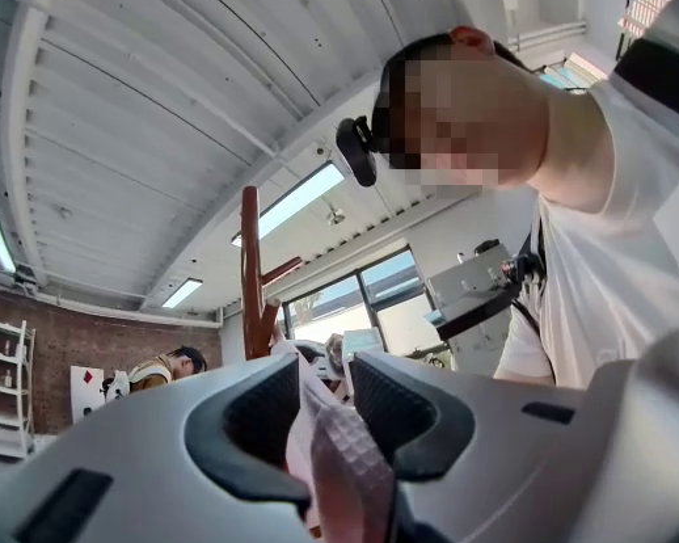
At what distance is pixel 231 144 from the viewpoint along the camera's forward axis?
130.7cm

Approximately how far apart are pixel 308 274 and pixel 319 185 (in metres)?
2.52

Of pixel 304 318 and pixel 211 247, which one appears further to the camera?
pixel 304 318

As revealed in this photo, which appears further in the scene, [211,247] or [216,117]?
[211,247]

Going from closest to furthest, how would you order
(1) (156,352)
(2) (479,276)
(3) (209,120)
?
(3) (209,120) → (2) (479,276) → (1) (156,352)

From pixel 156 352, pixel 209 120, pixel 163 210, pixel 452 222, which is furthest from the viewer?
pixel 156 352

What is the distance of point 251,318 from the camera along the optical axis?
258 millimetres

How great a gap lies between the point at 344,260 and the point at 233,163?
2.52 m

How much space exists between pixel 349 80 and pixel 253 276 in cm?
164.2

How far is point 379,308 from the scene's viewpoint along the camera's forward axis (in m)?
3.51

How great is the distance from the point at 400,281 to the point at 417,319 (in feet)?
2.34

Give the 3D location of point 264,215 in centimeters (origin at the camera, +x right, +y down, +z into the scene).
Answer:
(-66.2, -48.9, 162.6)

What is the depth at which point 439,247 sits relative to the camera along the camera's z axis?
2929 millimetres

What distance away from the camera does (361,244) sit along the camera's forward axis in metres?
3.41

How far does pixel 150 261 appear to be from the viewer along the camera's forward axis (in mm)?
2255

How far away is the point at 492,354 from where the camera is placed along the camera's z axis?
71.41 inches

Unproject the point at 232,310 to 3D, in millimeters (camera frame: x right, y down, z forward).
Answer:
(-2957, 1102, 5041)

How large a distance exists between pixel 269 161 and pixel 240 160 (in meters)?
0.35

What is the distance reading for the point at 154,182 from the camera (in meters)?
1.30

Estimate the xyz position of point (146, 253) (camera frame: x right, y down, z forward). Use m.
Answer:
(-2.708, -0.219, 2.078)

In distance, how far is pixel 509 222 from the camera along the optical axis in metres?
2.43

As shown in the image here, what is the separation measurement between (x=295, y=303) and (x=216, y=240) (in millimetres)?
2458

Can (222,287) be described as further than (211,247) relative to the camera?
Yes
